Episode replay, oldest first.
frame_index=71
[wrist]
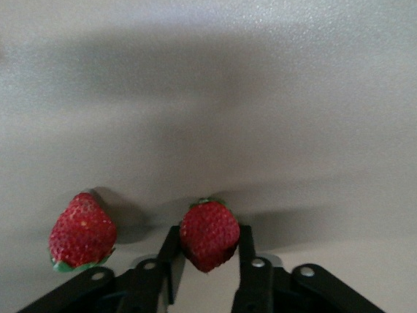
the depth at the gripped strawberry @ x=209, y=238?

137 millimetres

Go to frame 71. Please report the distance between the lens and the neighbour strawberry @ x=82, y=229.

138 millimetres

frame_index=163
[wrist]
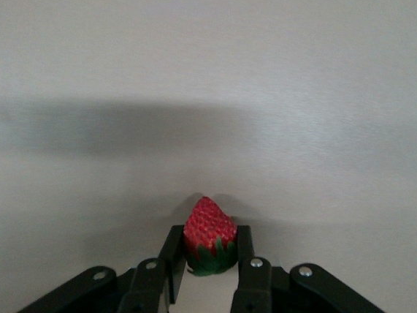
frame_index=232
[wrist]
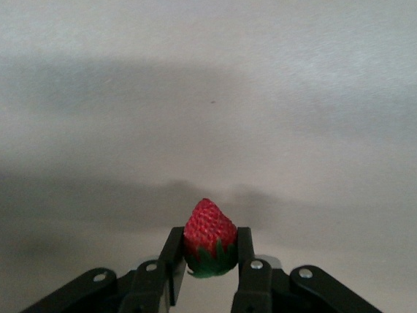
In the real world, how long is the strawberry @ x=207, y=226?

40 millimetres

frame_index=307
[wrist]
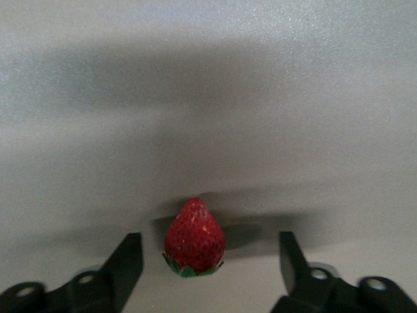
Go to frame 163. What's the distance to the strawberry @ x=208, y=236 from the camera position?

141 millimetres

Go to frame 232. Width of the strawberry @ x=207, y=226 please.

28 millimetres

